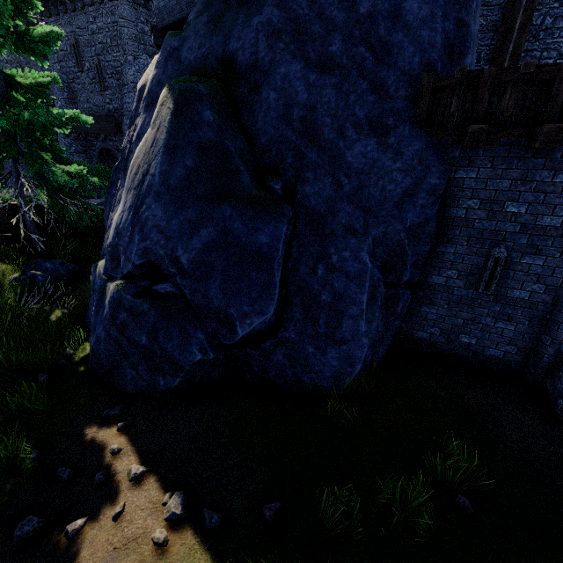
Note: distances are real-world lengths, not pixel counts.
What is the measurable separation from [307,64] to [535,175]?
4.70 metres

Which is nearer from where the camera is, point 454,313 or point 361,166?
point 361,166

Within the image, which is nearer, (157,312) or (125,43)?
(157,312)

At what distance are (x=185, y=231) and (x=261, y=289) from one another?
1.81m

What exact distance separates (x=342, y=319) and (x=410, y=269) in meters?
1.92

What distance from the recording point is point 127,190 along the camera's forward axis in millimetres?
6074

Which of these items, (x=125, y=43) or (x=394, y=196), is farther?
(x=125, y=43)

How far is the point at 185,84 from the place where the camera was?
5543mm

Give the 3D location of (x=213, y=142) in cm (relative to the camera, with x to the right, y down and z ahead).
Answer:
(-133, -272, 550)

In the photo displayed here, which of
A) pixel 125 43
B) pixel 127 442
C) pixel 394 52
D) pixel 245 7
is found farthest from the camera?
pixel 125 43

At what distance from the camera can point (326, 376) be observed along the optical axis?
5.77 meters

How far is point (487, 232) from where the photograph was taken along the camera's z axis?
18.4ft

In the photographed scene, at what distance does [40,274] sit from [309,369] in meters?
9.07

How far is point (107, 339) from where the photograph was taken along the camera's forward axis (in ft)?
19.7

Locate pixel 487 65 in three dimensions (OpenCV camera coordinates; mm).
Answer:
(7065, -7396, 9641)

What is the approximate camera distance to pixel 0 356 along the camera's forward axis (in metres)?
6.21

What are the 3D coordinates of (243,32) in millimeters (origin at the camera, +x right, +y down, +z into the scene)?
(-845, -5487, 6215)

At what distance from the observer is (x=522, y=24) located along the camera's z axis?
668 centimetres

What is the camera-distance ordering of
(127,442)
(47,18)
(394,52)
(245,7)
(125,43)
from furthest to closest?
(47,18) → (125,43) → (245,7) → (394,52) → (127,442)

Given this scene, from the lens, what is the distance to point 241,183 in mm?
5488

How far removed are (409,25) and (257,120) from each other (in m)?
3.27

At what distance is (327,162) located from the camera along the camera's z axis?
5.50 m

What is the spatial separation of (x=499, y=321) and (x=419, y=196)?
3.30 m
